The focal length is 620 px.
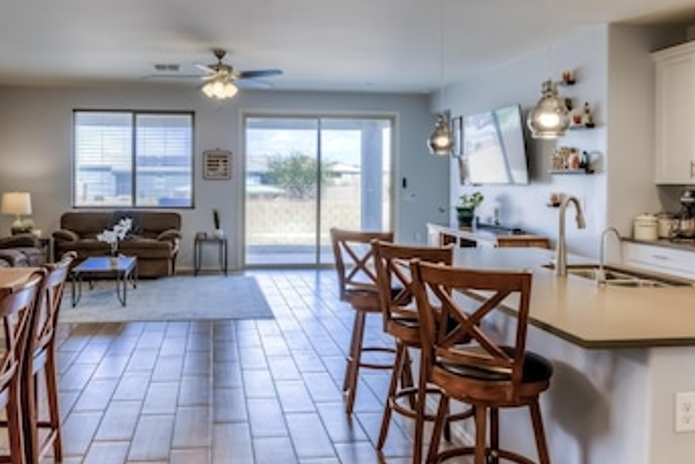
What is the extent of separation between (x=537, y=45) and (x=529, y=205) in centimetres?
171

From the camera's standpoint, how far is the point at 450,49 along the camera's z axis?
625 centimetres

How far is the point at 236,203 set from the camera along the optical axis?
30.1 feet

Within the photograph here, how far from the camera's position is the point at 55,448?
2934mm

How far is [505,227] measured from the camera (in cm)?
726

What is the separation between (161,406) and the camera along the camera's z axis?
12.1 feet

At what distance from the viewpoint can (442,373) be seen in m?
2.32

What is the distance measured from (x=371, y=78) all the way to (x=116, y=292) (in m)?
4.15

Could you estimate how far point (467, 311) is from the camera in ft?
10.1

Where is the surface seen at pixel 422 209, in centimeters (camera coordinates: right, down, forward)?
(112, -36, 961)

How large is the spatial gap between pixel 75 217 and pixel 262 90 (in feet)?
10.6

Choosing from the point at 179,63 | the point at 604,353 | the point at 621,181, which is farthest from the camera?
the point at 179,63

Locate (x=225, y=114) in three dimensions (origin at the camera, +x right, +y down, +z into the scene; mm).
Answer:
(-1819, -1757, 8982)

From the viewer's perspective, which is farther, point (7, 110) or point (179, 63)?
point (7, 110)

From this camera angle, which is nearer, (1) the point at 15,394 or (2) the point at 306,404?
(1) the point at 15,394

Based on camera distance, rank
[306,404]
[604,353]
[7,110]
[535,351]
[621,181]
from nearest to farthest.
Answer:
[604,353] < [535,351] < [306,404] < [621,181] < [7,110]

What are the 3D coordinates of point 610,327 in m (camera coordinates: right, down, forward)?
(0.82, 0.29, 2.03)

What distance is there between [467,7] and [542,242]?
8.36 ft

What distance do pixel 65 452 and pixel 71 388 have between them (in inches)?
38.4

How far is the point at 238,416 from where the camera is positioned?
140 inches

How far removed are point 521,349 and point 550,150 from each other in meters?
4.62

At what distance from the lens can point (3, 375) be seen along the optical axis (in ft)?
7.21

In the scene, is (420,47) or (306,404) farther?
(420,47)
